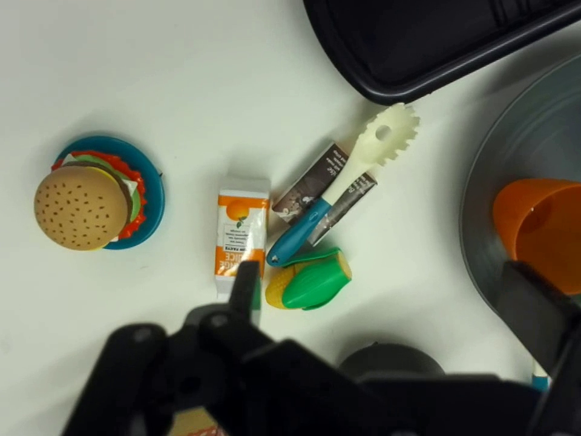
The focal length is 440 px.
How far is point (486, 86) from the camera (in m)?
0.346
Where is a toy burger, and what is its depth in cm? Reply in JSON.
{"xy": [100, 191], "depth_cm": 31.9}
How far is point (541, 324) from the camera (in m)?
0.132
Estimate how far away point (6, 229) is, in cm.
39.7
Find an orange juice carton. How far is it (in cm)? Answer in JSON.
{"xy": [243, 198], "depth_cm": 33.1}
